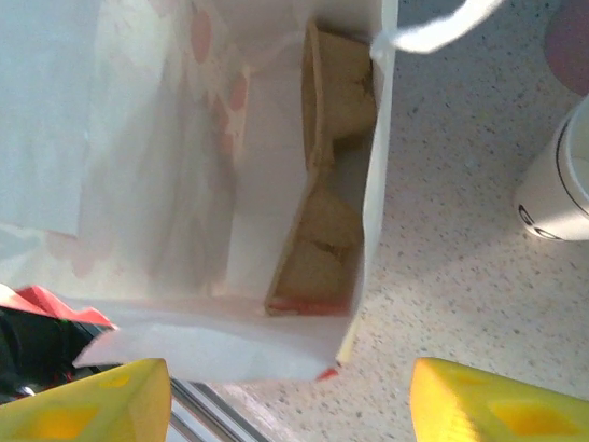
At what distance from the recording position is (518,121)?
1.152 feet

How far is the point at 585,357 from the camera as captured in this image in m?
0.314

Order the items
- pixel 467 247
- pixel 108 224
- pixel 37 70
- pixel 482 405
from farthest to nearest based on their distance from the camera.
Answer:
pixel 467 247, pixel 108 224, pixel 37 70, pixel 482 405

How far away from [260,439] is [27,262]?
0.266 m

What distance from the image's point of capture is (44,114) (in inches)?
6.01

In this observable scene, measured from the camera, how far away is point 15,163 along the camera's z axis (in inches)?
5.52

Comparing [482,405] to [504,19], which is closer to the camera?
[482,405]

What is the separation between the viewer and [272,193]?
1.233ft

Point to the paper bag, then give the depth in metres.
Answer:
(154, 123), 0.226 metres

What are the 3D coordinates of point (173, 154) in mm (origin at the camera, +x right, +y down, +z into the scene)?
(-73, -40, 253)

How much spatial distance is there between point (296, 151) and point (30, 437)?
330 mm

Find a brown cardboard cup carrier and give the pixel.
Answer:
[326, 175]

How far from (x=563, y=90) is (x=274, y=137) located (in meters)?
0.245

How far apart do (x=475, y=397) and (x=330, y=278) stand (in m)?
0.204

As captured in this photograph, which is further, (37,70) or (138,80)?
(138,80)

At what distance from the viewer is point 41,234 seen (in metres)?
0.148

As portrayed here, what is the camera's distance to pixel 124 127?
0.648 feet

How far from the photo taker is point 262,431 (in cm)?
34.2

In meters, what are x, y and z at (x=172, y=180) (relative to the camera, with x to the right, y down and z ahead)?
(-0.074, -0.024, 0.254)
